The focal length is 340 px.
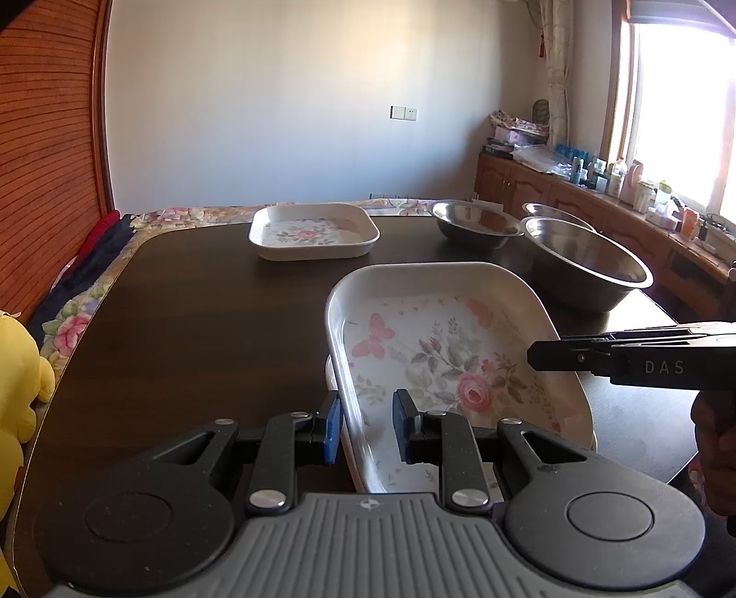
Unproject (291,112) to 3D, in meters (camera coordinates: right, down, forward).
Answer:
(-0.470, -1.224, 1.713)

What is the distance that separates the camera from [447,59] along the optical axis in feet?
5.538

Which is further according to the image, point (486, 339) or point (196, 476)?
point (486, 339)

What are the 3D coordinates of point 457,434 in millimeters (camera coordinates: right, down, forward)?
(23, 31, 88)

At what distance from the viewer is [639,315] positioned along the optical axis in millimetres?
333

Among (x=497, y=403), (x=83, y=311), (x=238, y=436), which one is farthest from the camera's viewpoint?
(x=83, y=311)

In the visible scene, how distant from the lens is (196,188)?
5.932ft

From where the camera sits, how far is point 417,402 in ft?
0.563

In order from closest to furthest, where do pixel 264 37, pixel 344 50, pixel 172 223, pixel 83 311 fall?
pixel 83 311 < pixel 172 223 < pixel 264 37 < pixel 344 50

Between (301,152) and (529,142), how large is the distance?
4.748 feet

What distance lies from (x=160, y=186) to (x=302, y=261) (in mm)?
2003

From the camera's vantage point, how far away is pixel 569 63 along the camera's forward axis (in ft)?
4.700

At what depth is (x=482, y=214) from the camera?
448mm

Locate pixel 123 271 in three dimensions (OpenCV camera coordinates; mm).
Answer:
(-291, -57, 323)

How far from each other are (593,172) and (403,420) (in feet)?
6.652

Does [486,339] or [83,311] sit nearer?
[486,339]

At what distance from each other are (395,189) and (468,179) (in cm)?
54.5

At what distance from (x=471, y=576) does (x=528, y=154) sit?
2166 millimetres

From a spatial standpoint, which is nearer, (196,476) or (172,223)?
(196,476)

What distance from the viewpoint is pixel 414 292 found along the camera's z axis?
21.0 cm

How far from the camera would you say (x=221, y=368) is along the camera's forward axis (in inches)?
8.67

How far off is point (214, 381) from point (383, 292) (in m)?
0.126

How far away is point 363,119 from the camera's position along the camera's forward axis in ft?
6.033
